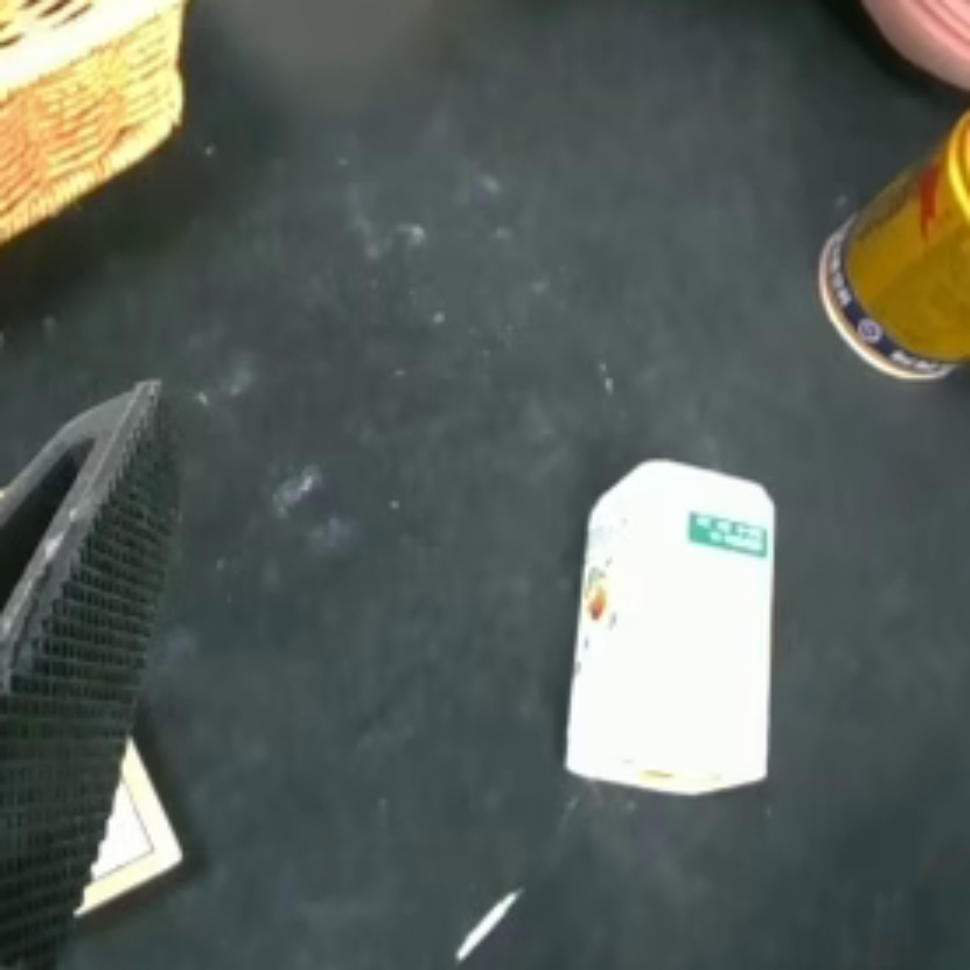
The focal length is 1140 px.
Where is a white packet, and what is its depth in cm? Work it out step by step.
Pixel: (674, 670)
Edges: (580, 621), (772, 633)
Apparent size = sqrt((772 - 580)^2 + (633 - 621)^2) = 192 px
True size ≈ 5.1 cm
Distance = focal length * true size / apparent size = 1140 * 5.1 / 192 = 30.3 cm
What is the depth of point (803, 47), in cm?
44.2
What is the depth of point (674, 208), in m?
0.391
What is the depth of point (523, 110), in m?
0.386
